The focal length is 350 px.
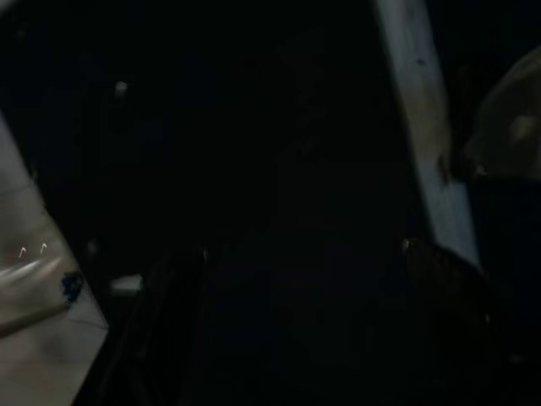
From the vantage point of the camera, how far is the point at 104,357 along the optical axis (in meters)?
0.066

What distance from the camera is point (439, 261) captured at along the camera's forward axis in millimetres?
90

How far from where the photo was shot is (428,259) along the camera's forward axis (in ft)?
0.310

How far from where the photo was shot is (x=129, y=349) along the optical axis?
0.067 metres

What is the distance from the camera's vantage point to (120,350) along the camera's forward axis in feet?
0.219

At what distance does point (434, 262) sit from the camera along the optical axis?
0.091m

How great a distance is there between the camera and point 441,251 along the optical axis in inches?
3.66

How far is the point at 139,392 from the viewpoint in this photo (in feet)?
0.223
